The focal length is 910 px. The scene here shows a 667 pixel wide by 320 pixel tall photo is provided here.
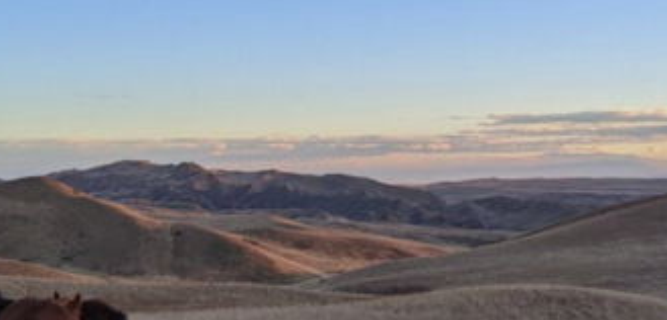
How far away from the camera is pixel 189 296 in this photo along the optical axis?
44766 mm

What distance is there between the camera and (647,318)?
27586 mm

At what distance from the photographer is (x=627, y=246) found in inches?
2609

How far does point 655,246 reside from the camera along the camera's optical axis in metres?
64.1

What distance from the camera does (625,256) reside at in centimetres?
6102

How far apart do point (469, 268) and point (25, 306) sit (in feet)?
187

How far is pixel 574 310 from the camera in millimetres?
28731

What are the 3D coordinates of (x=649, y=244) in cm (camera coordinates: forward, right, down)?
(6607, 2318, 618)

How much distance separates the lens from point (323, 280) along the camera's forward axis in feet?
255

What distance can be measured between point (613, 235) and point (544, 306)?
46.1 meters

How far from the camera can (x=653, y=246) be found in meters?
64.4

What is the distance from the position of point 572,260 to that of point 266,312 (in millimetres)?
34029

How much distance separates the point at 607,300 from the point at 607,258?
32.6 m

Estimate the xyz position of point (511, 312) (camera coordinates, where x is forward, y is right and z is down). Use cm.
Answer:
(2878, 567, 486)

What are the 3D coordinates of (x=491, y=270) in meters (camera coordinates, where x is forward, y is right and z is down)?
(61.20, 10.68, 7.46)

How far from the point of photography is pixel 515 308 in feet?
95.9
